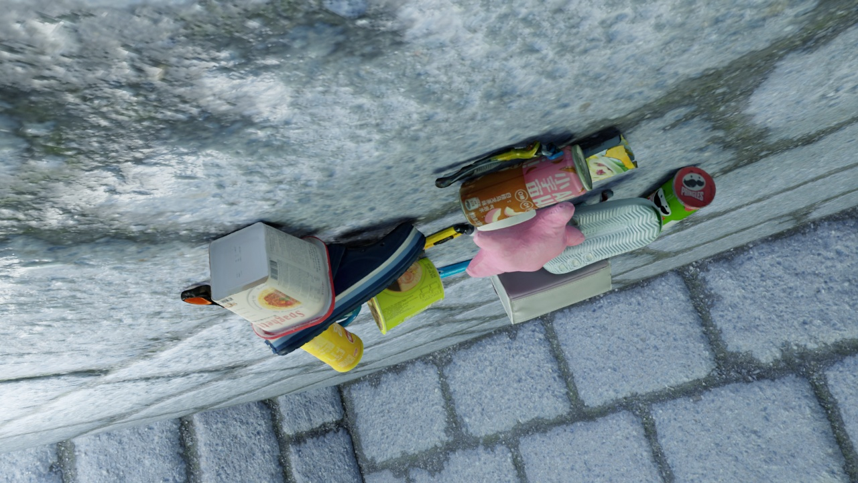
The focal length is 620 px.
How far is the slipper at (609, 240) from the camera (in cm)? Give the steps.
Edges: (543, 265), (662, 225)
Actual size parallel to the image plane ≈ 20.5 cm
Size in the image = √((662 - 543)² + (265 - 225)²) = 126 px
Distance from the camera = focal length · actual size / size in the image = 620 · 20.5 / 126 = 100.9 cm
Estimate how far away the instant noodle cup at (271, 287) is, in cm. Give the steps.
Edges: (210, 283), (332, 283)
Actual size parallel to the image plane ≈ 14.4 cm
Size in the image = 332 - 210 = 122 px
Distance from the camera = focal length · actual size / size in the image = 620 · 14.4 / 122 = 73.2 cm
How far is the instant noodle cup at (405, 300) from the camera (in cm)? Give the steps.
Edges: (372, 315), (438, 274)
Actual size parallel to the image plane ≈ 13.5 cm
Size in the image = √((438 - 372)² + (315 - 274)²) = 78 px
Distance from the camera = focal length · actual size / size in the image = 620 · 13.5 / 78 = 107.3 cm
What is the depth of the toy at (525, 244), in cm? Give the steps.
Edges: (466, 271), (582, 232)
Actual size parallel to the image plane ≈ 19.2 cm
Size in the image = √((582 - 466)² + (271 - 232)²) = 122 px
Distance from the camera = focal length · actual size / size in the image = 620 · 19.2 / 122 = 97.6 cm
